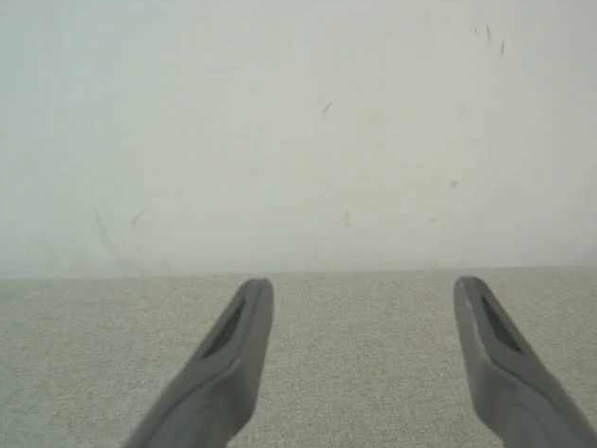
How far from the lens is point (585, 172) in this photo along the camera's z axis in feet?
1.750

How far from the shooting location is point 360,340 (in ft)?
1.019

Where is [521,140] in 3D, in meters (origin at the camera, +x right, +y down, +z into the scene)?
(0.260, -0.099, 0.509)

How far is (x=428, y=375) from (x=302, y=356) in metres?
0.080

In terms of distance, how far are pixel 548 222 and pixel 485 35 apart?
0.261m

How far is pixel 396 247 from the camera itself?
1.862 ft

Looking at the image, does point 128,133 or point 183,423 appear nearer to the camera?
point 183,423

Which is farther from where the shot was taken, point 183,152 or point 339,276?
point 183,152

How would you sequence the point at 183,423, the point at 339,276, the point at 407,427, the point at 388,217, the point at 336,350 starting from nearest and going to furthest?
the point at 183,423 < the point at 407,427 < the point at 336,350 < the point at 339,276 < the point at 388,217

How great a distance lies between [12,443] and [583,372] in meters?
0.323

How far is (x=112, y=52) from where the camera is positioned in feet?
1.491

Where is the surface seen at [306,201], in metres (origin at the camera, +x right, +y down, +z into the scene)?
(0.010, -0.025, 0.534)

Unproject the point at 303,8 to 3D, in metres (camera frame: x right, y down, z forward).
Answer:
(0.004, -0.202, 0.439)

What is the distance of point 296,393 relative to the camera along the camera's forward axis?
266 mm

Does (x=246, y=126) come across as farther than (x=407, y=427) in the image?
Yes

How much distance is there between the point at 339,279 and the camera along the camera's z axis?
39.3cm

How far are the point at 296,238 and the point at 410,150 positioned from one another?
0.168 m

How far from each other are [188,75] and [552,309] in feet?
1.281

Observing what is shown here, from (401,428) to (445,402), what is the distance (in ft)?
0.111

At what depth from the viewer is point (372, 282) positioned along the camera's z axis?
1.263 feet

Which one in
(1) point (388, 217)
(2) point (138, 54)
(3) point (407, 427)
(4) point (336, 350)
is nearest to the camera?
(3) point (407, 427)

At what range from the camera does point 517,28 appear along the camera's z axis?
45.1cm

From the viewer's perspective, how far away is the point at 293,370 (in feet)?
0.933
